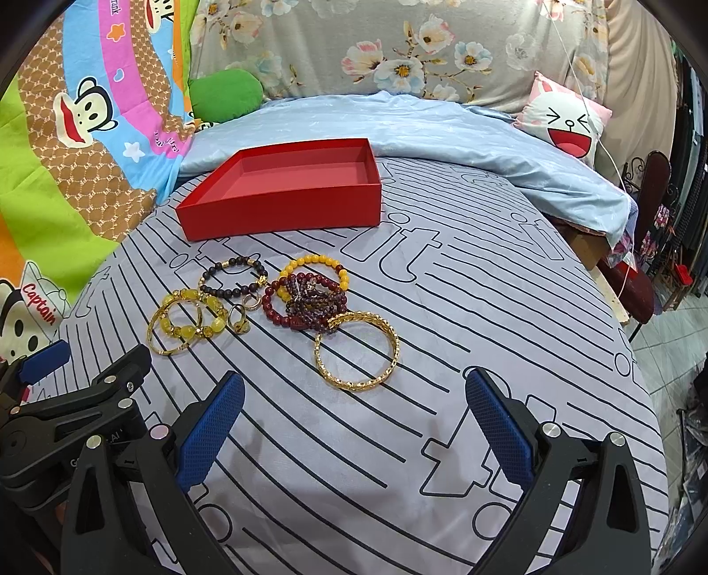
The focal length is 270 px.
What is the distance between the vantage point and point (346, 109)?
788mm

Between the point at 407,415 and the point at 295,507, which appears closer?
the point at 295,507

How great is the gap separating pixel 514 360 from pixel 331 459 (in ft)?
0.478

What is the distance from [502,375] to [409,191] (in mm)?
286

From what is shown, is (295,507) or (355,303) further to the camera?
(355,303)

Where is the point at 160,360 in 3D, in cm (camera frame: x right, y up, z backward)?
(-16.1, -5.2, -18.2)

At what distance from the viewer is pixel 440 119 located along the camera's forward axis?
713mm

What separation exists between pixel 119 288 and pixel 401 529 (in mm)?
365

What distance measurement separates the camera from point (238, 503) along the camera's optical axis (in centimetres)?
11.2

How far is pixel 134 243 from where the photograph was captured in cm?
30.9

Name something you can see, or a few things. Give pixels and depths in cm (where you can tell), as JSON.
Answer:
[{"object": "bracelets", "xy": [275, 305]}, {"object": "red box", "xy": [283, 195], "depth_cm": 26.4}]

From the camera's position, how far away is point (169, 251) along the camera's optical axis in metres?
0.287

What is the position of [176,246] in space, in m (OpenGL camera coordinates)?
(-0.230, 0.066, -0.295)

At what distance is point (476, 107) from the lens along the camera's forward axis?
3.044 feet

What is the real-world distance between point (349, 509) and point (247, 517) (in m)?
0.058

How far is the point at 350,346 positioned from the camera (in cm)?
19.3

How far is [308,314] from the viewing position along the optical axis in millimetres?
200

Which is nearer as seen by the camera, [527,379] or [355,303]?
[527,379]
